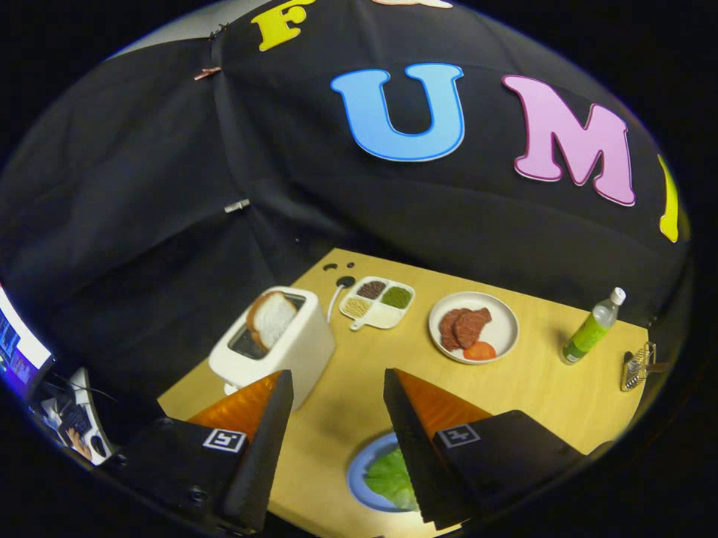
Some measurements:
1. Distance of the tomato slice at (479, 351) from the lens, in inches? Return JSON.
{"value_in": 16.6}
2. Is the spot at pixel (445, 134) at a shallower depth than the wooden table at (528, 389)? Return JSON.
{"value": false}
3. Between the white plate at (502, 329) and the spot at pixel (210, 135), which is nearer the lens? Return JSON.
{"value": "white plate at (502, 329)"}
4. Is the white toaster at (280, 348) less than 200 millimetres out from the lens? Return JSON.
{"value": false}
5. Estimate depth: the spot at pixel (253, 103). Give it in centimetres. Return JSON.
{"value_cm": 61.4}
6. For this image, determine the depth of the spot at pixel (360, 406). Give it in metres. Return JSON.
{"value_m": 0.369}
